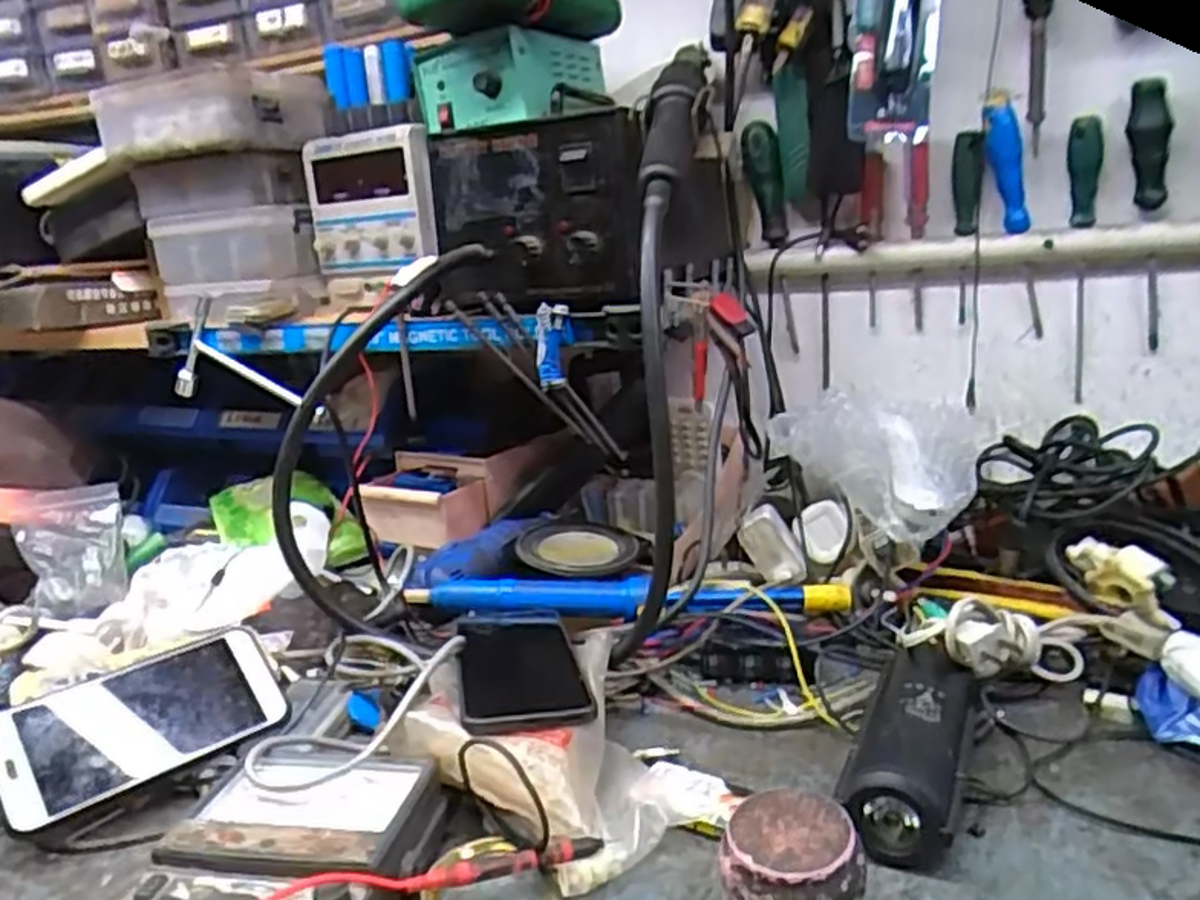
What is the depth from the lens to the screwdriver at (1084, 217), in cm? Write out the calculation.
Edges: (1080, 116), (1080, 404)
True size across the line of sight ~ 23.2 cm
Size in the image = 404 - 116 = 288 px
Focal length ~ 890 px
Distance from the camera = focal length * true size / size in the image = 890 * 23.2 / 288 = 71.7 cm
